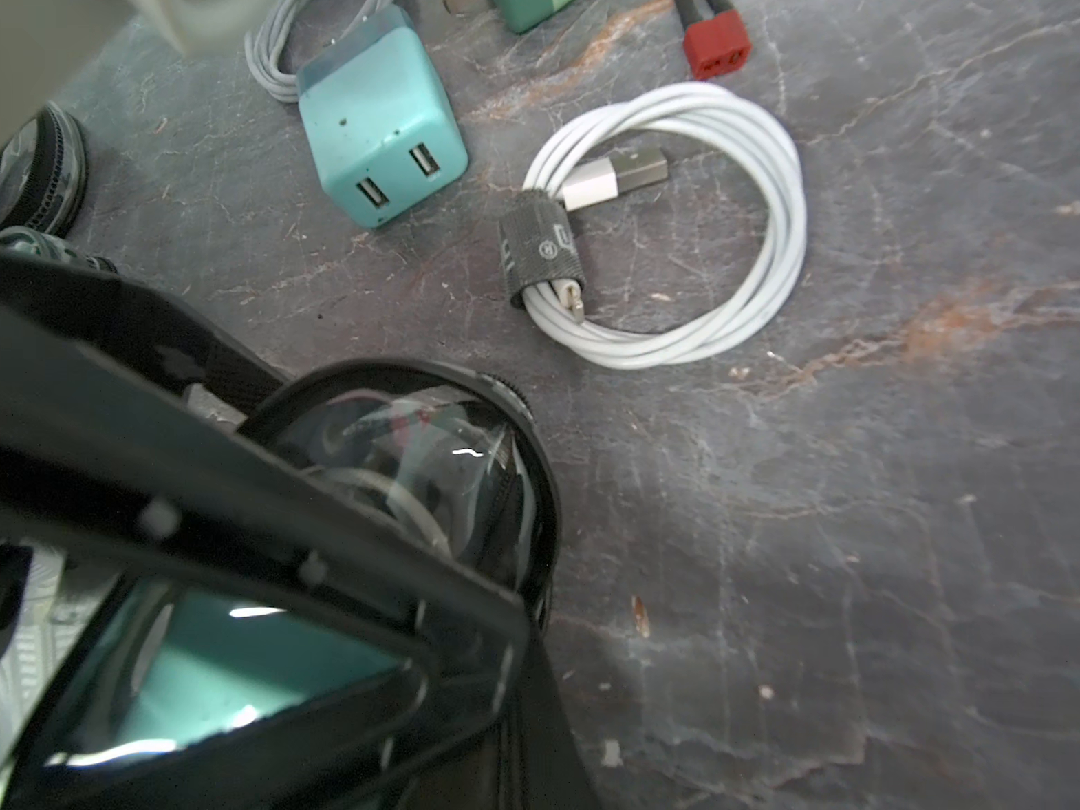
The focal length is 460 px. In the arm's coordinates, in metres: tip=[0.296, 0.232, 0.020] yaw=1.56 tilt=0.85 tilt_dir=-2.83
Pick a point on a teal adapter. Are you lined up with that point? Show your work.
Teal adapter: at (377, 111)
Where the gripper would land if lowered straight down: (515, 639)
Gap right in the image ≈ -0.029 m
Gap up in the image ≈ 0.124 m
Image right, in the arm's axes = (cos(yaw), sin(yaw)) = (cos(1.56), sin(1.56)) = (0.011, 1.000)
Image up, in the arm's axes = (-sin(yaw), cos(yaw)) = (-1.000, 0.011)
Move = gap right × image right + gap up × image up = -0.029 × (0.011, 1.000) + 0.124 × (-1.000, 0.011) = (-0.124, -0.028) m
Goal = tip + move = (0.296, 0.232) + (-0.124, -0.028) = (0.172, 0.204) m
Length of the move = √((-0.124)² + (-0.028)²) = 0.127 m
Lined up (within 0.02 m)? 0.127 ≥ 0.02, so no
